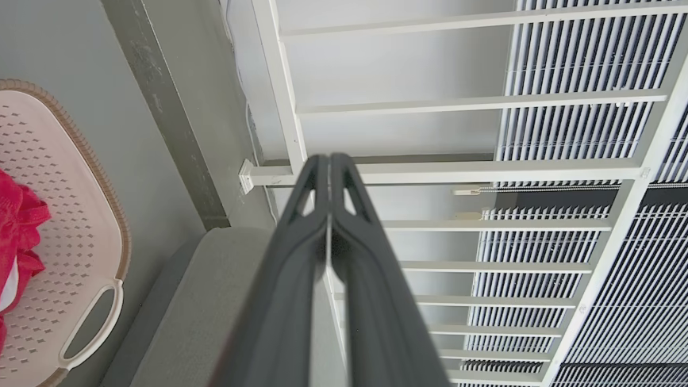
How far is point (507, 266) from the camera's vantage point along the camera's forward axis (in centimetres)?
120.9

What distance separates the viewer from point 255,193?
1119mm

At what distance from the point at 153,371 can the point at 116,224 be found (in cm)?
23.0

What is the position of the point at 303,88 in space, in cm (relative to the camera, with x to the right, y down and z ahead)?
(-11.4, -29.6, 106.3)

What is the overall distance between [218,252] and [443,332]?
994 millimetres

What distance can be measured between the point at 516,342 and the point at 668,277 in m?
0.510

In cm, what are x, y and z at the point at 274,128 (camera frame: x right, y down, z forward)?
(-20.0, -18.9, 109.7)

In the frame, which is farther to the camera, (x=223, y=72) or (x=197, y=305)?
(x=223, y=72)

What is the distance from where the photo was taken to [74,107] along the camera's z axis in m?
0.546

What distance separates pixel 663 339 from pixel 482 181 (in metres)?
0.986

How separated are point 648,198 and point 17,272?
1360 mm

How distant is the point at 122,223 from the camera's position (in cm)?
47.9

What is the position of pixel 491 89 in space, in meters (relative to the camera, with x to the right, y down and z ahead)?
(0.387, -0.275, 1.021)

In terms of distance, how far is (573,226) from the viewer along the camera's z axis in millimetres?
1089

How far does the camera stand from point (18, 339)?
1.350 feet

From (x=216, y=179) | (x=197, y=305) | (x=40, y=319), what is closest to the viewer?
(x=40, y=319)

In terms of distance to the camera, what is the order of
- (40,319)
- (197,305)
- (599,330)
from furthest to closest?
(599,330)
(197,305)
(40,319)

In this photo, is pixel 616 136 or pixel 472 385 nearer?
pixel 616 136

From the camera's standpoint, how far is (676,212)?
1091mm

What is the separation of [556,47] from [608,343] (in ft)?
3.879

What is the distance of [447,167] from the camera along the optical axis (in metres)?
0.988

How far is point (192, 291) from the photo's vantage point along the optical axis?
656mm

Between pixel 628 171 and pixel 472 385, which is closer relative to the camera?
pixel 628 171
